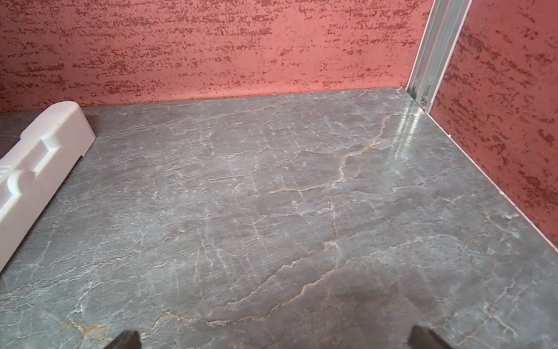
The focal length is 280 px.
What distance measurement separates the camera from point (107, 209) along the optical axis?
0.869ft

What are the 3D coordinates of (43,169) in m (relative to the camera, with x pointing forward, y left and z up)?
(0.268, 0.230, 0.004)

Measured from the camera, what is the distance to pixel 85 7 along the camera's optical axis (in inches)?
13.59

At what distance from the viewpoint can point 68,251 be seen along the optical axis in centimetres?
23.0

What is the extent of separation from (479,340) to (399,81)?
1.249 ft

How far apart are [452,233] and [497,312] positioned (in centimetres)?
6.4

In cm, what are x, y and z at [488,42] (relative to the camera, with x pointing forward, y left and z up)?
(35.3, -25.3, 14.8)

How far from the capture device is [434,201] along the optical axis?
270 millimetres

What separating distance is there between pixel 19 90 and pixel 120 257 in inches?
13.08

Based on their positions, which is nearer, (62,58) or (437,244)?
(437,244)

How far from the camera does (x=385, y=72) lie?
1.503 feet

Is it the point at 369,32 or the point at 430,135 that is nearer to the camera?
the point at 430,135

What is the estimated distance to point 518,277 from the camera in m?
0.21

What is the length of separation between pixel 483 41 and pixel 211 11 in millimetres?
343

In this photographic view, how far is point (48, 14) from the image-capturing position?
343 millimetres

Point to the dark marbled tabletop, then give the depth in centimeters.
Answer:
(266, 208), 26.6 centimeters

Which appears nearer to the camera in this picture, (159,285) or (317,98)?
(159,285)

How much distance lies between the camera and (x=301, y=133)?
13.92 inches
